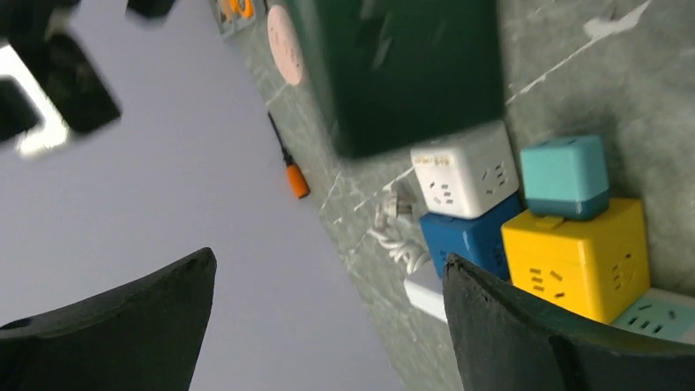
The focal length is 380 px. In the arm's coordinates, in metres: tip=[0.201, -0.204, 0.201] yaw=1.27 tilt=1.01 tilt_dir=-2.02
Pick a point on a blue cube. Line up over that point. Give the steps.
Blue cube: pixel (562, 163)
Where the gripper would land: (580, 139)
Gap right in the image: about 0.001 m
Gap up in the image: about -0.012 m
Image right, in the arm's axes = (cos(yaw), sin(yaw)) = (cos(1.27), sin(1.27)) = (0.296, 0.955)
Image up, in the arm's axes = (-sin(yaw), cos(yaw)) = (-0.955, 0.296)
Move = gap right * image right + gap up * image up = 0.001 * (0.296, 0.955) + (-0.012) * (-0.955, 0.296) = (0.012, -0.003) m
New position = tip + move = (0.201, -0.204) + (0.012, -0.003) = (0.213, -0.207) m
Length of the move = sqrt(0.012^2 + (-0.003)^2) = 0.012 m
Already lined up (within 0.02 m)? 0.012 < 0.02, so yes
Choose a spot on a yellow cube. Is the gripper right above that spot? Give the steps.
Yellow cube: pixel (578, 262)
Where the gripper would land: (580, 139)
Gap right in the image: about 0.040 m
Gap up in the image: about -0.049 m
Image right, in the arm's axes = (cos(yaw), sin(yaw)) = (cos(1.27), sin(1.27)) = (0.296, 0.955)
Image up, in the arm's axes = (-sin(yaw), cos(yaw)) = (-0.955, 0.296)
Move = gap right * image right + gap up * image up = 0.040 * (0.296, 0.955) + (-0.049) * (-0.955, 0.296) = (0.059, 0.024) m
New position = tip + move = (0.201, -0.204) + (0.059, 0.024) = (0.260, -0.180) m
Length of the move = sqrt(0.059^2 + 0.024^2) = 0.064 m
Lined up (within 0.02 m)? 0.064 >= 0.02, so no
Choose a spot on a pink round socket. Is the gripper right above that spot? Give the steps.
Pink round socket: pixel (284, 57)
Where the gripper would land: (580, 139)
Gap right in the image: about -0.405 m
Gap up in the image: about -0.090 m, ignoring height (the point only appears above the landing spot because of the viewpoint)
Image right, in the arm's axes = (cos(yaw), sin(yaw)) = (cos(1.27), sin(1.27)) = (0.296, 0.955)
Image up, in the arm's axes = (-sin(yaw), cos(yaw)) = (-0.955, 0.296)
Move = gap right * image right + gap up * image up = -0.405 * (0.296, 0.955) + (-0.090) * (-0.955, 0.296) = (-0.034, -0.413) m
New position = tip + move = (0.201, -0.204) + (-0.034, -0.413) = (0.167, -0.617) m
Length of the move = sqrt((-0.034)^2 + (-0.413)^2) = 0.414 m
Lined up (within 0.02 m)? 0.414 >= 0.02, so no
